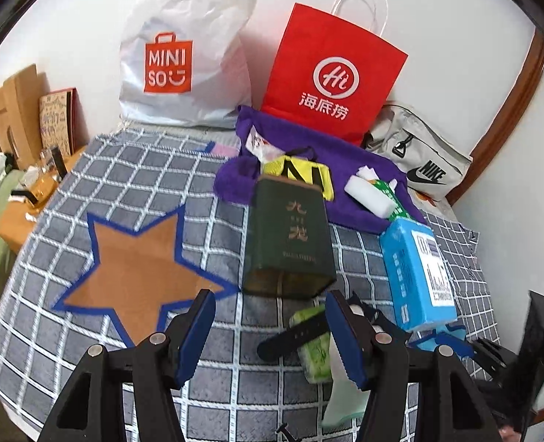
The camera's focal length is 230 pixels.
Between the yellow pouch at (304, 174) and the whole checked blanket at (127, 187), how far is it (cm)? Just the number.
25.6
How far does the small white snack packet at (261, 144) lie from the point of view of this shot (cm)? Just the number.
35.2
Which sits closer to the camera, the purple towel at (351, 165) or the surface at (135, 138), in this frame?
surface at (135, 138)
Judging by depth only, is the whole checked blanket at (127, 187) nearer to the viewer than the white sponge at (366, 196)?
yes
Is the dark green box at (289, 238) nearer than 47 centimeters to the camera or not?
yes
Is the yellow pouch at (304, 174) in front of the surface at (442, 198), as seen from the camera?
yes
